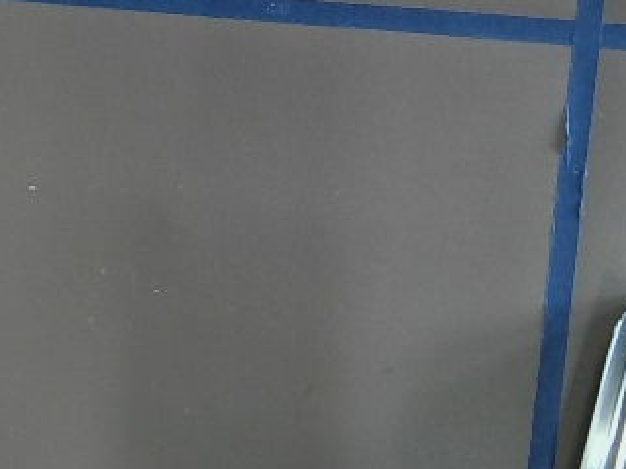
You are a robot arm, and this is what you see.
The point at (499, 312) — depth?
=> 0.358 metres
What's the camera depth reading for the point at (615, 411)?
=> 0.346 metres
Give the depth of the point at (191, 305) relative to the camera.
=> 0.368 metres
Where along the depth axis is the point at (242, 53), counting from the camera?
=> 0.363 metres
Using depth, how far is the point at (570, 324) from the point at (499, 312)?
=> 0.027 metres
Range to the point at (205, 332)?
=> 0.368 metres
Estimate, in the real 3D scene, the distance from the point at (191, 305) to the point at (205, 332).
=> 0.012 metres
